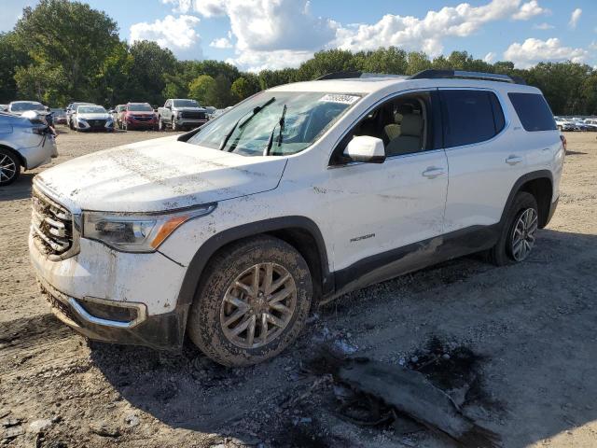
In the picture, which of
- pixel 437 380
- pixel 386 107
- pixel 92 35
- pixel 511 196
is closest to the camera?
pixel 437 380

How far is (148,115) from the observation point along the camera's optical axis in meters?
29.3

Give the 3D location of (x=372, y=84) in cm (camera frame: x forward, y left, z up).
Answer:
(388, -61, 114)

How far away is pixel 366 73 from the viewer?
476 cm

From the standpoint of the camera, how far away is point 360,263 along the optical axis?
3580 millimetres

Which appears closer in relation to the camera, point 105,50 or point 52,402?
point 52,402

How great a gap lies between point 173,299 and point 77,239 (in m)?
0.65

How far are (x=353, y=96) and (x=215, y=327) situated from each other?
2.02m

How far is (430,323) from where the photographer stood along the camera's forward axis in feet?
12.7

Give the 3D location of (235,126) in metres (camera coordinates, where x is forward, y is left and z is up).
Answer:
(4.11, 0.55, 0.84)

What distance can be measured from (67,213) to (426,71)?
3154mm

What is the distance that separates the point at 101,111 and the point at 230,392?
28076 millimetres

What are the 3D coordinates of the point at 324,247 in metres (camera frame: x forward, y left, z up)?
(3.31, -0.18, -0.17)

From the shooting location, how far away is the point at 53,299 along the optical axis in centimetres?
297

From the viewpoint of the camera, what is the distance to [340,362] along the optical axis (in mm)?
3281

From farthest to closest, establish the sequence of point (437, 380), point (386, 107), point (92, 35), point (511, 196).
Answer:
1. point (92, 35)
2. point (511, 196)
3. point (386, 107)
4. point (437, 380)

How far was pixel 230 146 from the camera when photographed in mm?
3785

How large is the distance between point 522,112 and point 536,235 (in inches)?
84.8

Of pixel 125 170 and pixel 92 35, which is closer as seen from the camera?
pixel 125 170

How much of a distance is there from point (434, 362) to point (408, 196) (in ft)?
4.14

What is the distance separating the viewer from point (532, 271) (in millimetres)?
5094

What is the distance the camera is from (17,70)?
6444 cm

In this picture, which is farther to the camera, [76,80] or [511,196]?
[76,80]
